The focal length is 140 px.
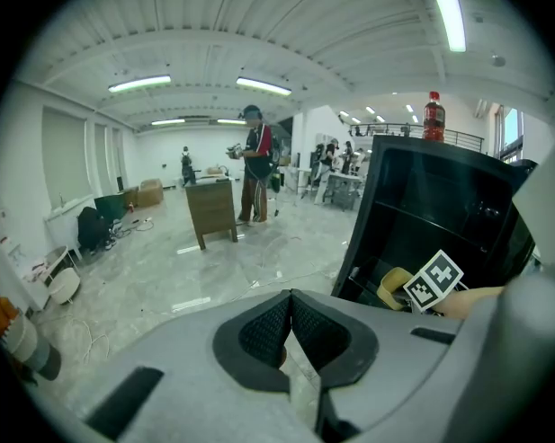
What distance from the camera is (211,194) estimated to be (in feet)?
4.20

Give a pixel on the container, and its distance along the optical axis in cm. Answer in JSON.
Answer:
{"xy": [395, 286], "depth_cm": 35.4}

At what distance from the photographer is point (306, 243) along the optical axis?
5.371 ft

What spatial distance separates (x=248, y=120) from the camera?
1405mm

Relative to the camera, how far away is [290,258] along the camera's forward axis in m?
1.40

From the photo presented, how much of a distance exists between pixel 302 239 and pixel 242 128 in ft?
17.81

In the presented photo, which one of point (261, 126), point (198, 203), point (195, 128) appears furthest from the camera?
point (195, 128)

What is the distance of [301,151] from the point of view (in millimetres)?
3683

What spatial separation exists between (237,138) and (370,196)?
6.02 m

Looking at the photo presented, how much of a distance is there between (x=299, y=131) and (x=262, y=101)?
1.43 metres

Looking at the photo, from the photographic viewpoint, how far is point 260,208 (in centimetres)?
196.3

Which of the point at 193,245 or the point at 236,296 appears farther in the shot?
the point at 193,245

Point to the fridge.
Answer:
[443, 217]

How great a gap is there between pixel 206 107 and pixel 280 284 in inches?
200.79

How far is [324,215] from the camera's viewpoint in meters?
2.50

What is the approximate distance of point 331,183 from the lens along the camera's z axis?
3123mm

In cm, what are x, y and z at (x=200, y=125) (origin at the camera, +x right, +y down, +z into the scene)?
(-294.1, -359.3, 416.8)

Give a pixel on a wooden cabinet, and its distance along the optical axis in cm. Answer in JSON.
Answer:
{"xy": [209, 212], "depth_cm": 133.3}

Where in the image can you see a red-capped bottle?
[433,117]

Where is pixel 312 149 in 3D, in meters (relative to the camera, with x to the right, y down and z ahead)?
(1.052, -2.216, 3.815)

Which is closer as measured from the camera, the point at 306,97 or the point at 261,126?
the point at 261,126
